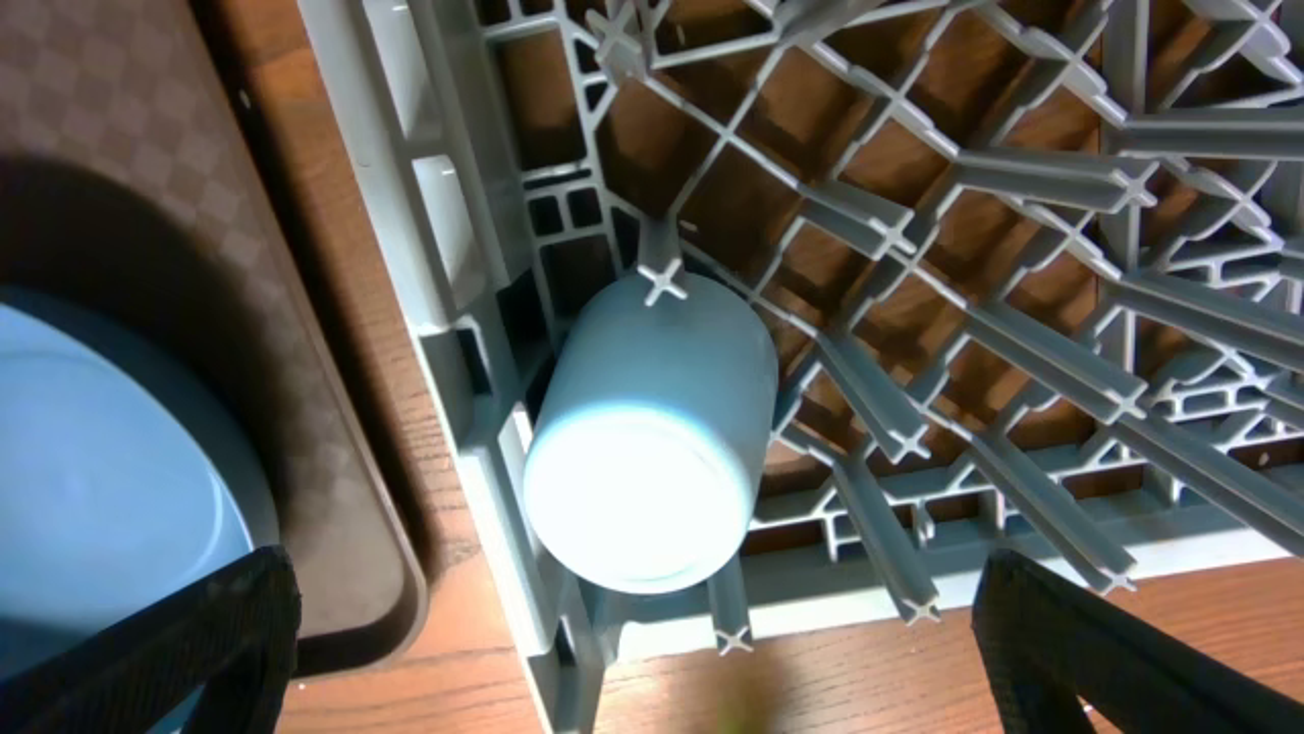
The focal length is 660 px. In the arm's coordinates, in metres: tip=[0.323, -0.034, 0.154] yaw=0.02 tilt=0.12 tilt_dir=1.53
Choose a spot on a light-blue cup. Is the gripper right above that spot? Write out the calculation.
Light-blue cup: pixel (644, 461)
Spot straight below the gripper: (644, 439)
Gap right in the image ~ 0.000 m
Gap up in the image ~ -0.006 m
Image right, in the arm's axes = (cos(yaw), sin(yaw)) = (cos(0.02), sin(0.02)) = (1.000, 0.020)
Image up, in the arm's axes = (-sin(yaw), cos(yaw)) = (-0.020, 1.000)
Move = gap right * image right + gap up * image up = 0.000 * (1.000, 0.020) + (-0.006) * (-0.020, 1.000) = (0.000, -0.006) m
Target = tip + move = (0.323, -0.034) + (0.000, -0.006) = (0.323, -0.040) m
Length of the move = sqrt(0.000**2 + (-0.006)**2) = 0.006 m
Lined up (within 0.02 m)? 0.006 < 0.02, so yes
